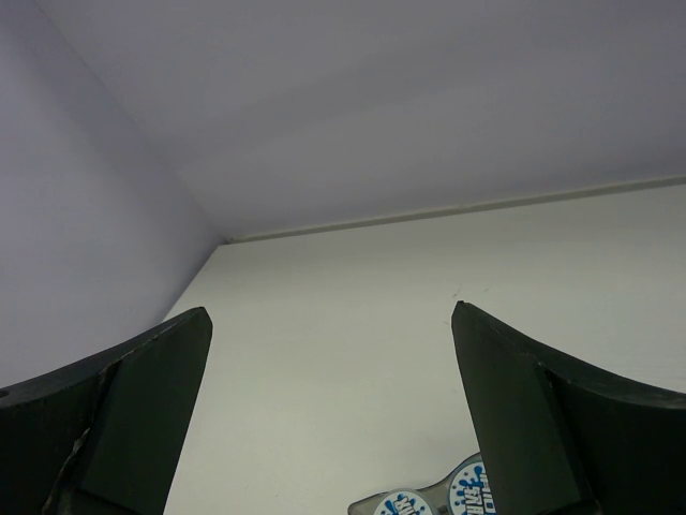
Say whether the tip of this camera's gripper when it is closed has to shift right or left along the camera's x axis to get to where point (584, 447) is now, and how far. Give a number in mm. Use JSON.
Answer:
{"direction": "right", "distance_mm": 44}

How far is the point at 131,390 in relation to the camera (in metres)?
0.09

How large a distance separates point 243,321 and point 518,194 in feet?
1.78

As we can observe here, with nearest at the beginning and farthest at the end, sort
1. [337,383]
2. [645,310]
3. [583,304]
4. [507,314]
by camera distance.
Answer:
[645,310] < [583,304] < [507,314] < [337,383]

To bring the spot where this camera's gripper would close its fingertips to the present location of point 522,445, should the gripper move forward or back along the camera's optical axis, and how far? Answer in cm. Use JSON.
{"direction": "back", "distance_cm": 5.7}

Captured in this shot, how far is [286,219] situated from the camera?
0.97 metres

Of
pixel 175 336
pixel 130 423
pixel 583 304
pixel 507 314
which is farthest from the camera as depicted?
pixel 507 314

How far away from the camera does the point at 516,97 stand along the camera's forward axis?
24.01 inches

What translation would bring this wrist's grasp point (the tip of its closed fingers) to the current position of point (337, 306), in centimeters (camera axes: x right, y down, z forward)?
(-0.8, 5.7, 56.4)

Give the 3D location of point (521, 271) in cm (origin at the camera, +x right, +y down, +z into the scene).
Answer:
(24.7, 1.6, 59.2)

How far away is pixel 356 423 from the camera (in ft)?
1.75

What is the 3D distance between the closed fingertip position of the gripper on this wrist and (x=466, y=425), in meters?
0.39

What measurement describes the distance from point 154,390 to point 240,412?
0.57 metres

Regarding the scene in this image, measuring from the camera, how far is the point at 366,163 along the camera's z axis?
2.587 ft

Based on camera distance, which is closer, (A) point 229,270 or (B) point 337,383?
(B) point 337,383

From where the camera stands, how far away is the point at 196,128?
2.808ft

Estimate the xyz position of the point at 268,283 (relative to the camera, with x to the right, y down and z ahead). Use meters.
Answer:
(-0.154, 0.046, 0.856)

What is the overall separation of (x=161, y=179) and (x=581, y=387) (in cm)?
97.4

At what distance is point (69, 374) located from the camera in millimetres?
86

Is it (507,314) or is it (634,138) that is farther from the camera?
(634,138)

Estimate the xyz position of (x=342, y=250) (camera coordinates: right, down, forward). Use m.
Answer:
(-0.005, -0.020, 0.827)

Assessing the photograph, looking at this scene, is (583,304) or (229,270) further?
(229,270)

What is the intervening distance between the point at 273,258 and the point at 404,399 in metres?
0.49

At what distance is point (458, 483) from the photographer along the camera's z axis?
1.108ft

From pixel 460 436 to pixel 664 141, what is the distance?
19.37 inches

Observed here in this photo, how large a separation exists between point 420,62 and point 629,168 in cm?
35.0

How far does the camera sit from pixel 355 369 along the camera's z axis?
0.60m
